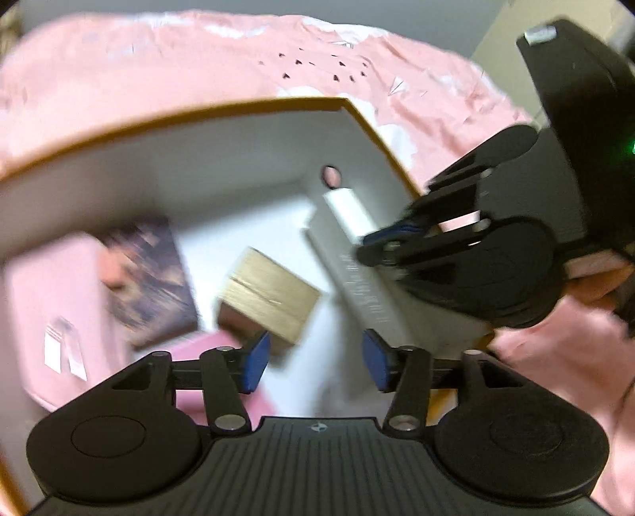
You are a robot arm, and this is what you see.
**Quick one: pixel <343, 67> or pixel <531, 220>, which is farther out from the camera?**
Pixel <343, 67>.

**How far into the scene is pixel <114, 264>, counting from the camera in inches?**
Approximately 6.7 inches.

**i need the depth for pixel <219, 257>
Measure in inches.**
Approximately 9.6 inches.

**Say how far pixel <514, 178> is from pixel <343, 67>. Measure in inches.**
Approximately 15.9 inches.

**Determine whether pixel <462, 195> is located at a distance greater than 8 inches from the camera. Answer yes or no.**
No.

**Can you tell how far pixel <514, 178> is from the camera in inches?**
Approximately 4.6 inches.

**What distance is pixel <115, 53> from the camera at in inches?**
Approximately 12.9 inches.

